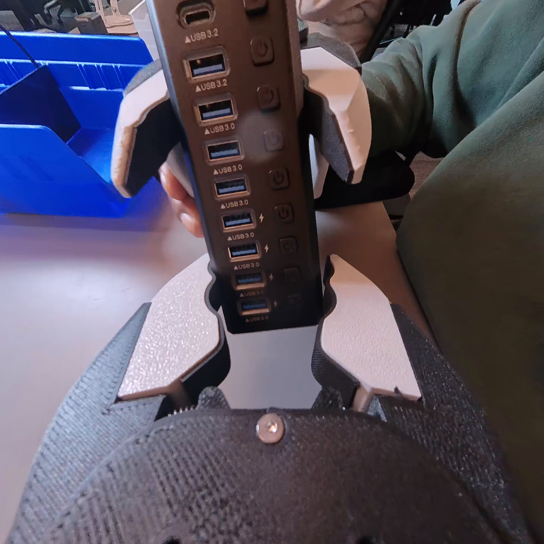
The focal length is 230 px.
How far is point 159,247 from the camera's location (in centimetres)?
23.9

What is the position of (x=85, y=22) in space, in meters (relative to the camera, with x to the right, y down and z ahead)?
(-0.497, -0.667, 0.609)

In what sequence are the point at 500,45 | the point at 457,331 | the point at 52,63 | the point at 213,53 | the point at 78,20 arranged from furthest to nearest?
1. the point at 78,20
2. the point at 52,63
3. the point at 500,45
4. the point at 457,331
5. the point at 213,53

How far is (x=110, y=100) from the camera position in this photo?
1.063ft

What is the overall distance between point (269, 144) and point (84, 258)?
0.238 m

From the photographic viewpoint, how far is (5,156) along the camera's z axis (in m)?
0.188

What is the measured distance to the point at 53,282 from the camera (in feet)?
0.704

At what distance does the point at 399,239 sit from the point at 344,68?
0.621 feet

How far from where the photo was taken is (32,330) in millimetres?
190

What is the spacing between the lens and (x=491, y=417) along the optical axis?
0.516ft

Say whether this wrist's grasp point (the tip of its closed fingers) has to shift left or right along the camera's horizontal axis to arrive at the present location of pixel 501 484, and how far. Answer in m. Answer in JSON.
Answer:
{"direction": "right", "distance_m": 0.046}

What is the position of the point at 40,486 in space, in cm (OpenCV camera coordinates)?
(-4.5, 4.2, 4.4)

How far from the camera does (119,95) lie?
12.52 inches

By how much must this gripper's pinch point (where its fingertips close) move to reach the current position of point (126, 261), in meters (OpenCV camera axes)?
(-0.145, -0.001, 0.085)

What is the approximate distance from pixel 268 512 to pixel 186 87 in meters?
0.120

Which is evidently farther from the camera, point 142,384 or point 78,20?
point 78,20

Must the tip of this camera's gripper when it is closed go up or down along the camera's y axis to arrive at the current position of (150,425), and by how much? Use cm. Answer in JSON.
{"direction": "down", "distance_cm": 4.3}

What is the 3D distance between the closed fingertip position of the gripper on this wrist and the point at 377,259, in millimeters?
145

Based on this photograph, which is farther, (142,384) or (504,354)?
(504,354)

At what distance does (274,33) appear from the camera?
0.077 m

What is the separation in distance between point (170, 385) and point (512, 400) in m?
0.212

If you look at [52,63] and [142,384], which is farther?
[52,63]

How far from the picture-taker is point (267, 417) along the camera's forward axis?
52mm

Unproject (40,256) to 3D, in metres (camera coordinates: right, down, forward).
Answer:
(-0.232, -0.015, 0.229)

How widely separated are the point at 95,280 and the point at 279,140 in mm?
222

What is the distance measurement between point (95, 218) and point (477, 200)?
37.3cm

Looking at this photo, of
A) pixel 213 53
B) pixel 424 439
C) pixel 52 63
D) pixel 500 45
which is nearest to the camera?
pixel 424 439
